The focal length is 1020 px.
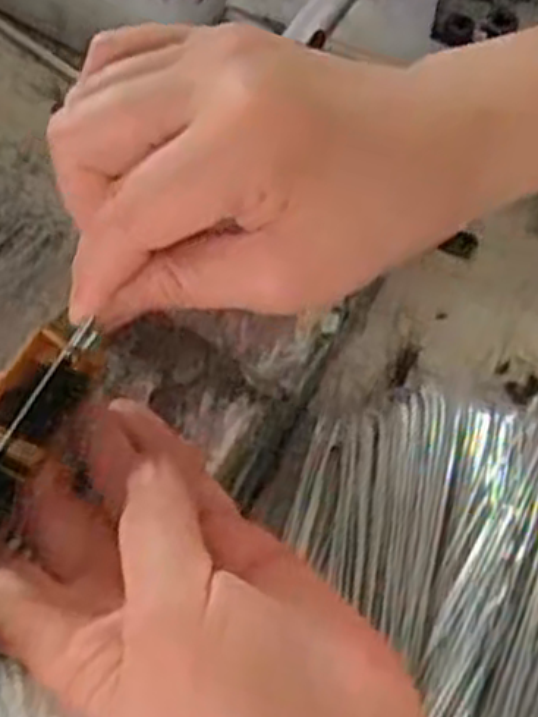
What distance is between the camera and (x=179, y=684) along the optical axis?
9.22 inches

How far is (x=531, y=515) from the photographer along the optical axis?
0.43m

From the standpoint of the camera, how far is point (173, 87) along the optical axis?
10.15 inches

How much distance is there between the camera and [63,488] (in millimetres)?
297

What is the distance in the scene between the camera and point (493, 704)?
398mm

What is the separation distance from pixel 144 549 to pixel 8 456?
0.06 meters

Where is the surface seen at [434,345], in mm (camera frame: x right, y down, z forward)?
(76, -7, 492)

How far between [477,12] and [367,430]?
207 millimetres

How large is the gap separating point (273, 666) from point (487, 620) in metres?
0.19

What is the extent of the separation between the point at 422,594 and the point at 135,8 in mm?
316

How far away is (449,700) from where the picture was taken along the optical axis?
39.5cm

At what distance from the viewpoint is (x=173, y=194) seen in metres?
0.26

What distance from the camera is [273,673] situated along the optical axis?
0.793 feet

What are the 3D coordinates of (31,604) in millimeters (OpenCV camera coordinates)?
(-65, 67, 274)

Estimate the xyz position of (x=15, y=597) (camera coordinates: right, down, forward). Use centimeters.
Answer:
(-7.0, 6.6, 27.7)

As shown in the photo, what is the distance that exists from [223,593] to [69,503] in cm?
6.8

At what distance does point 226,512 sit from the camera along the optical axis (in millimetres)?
301

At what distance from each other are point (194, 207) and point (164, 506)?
79mm
